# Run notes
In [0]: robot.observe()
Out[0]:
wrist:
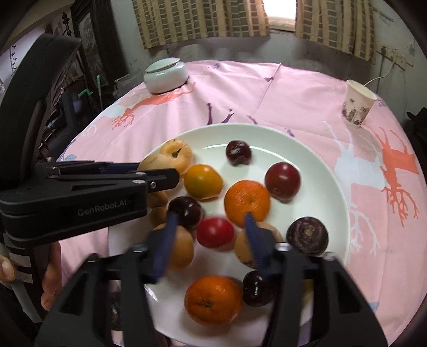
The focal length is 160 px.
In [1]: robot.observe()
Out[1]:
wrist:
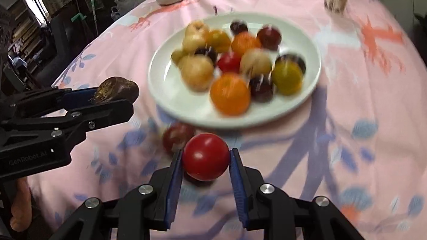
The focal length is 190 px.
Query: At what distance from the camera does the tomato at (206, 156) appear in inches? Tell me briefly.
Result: Roughly 4.3 inches.
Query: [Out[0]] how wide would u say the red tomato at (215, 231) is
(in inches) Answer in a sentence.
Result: It's about 1.3 inches across.
